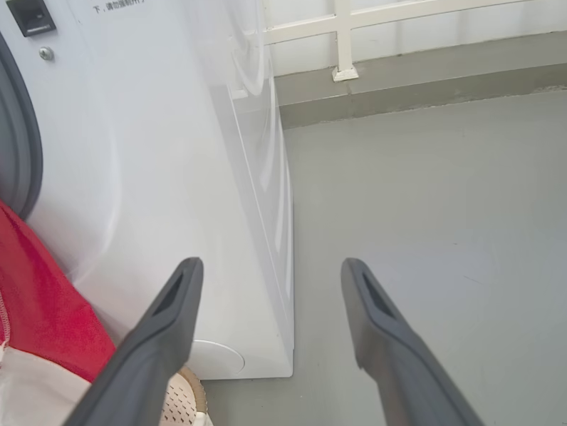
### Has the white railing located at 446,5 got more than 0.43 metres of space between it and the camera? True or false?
true

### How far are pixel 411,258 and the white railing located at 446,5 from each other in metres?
~0.677 metres

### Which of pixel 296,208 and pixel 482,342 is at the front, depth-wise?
pixel 482,342

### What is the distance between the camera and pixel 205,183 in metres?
~0.240 metres

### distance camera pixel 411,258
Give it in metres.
~0.584 metres

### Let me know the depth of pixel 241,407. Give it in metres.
~0.436 metres

